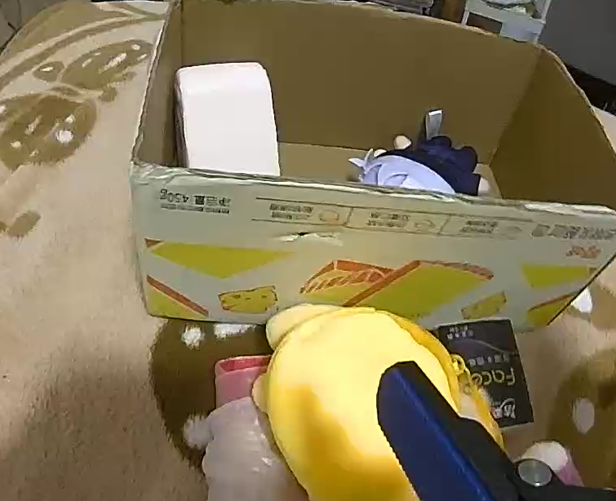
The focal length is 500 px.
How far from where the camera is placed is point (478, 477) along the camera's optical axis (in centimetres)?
7.6

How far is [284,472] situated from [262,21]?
231 millimetres

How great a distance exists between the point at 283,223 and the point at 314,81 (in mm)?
146

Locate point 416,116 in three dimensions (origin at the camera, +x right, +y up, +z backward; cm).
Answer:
(7.6, 8.8, -32.8)

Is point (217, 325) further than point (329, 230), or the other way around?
point (217, 325)

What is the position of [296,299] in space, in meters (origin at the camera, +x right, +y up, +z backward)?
(-0.005, -0.023, -0.238)

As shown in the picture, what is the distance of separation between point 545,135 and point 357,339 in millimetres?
198

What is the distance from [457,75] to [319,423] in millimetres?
231

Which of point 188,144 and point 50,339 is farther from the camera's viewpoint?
point 188,144

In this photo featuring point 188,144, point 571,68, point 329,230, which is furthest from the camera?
point 571,68

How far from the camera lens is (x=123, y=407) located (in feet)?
0.721

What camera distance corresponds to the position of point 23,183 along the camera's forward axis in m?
0.294

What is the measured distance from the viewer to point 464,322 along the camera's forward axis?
0.265m

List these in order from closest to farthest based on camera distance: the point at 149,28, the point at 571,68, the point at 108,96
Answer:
the point at 108,96 < the point at 149,28 < the point at 571,68

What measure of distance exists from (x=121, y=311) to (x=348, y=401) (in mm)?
131

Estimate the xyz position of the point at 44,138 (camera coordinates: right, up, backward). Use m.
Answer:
(-0.190, 0.083, -0.325)

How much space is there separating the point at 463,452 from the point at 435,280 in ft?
0.498

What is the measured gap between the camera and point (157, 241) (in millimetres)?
194

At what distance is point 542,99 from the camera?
11.73 inches

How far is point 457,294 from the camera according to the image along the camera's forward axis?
0.243 m

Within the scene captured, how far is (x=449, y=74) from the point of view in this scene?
0.991ft

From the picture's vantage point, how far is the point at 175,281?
0.219m

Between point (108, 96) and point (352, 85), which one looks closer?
point (352, 85)
